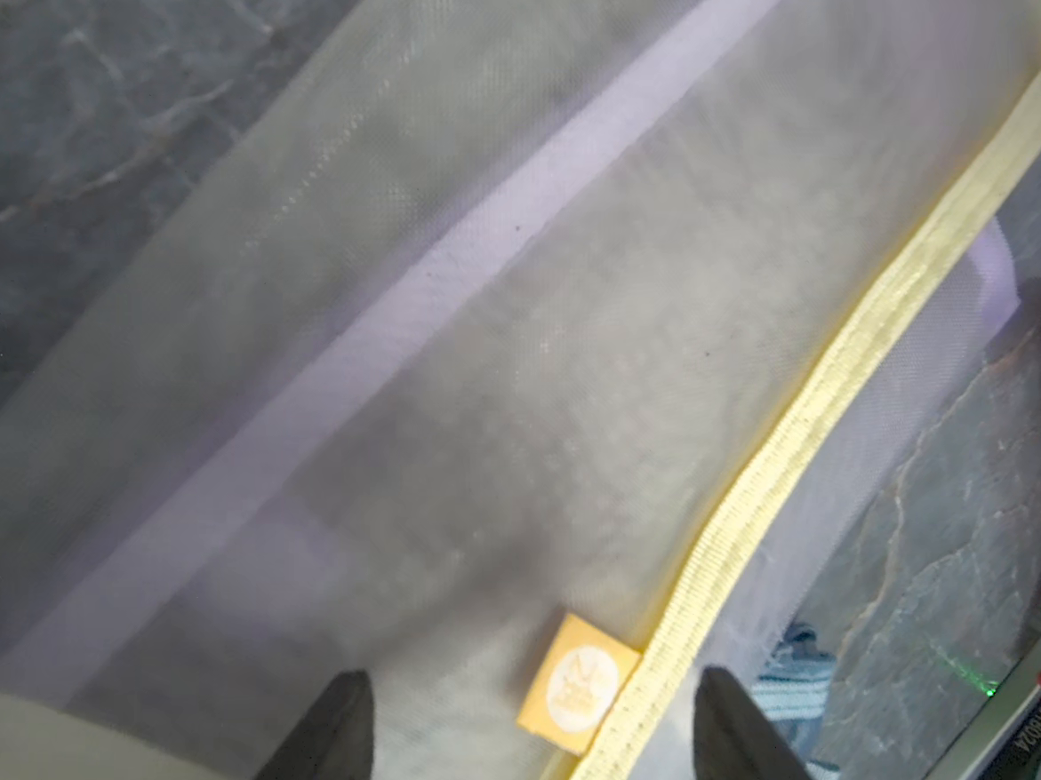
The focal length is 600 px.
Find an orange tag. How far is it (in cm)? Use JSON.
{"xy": [579, 685], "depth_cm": 13.0}
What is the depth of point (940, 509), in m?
0.194
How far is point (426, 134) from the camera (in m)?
0.094
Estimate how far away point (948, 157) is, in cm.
14.9
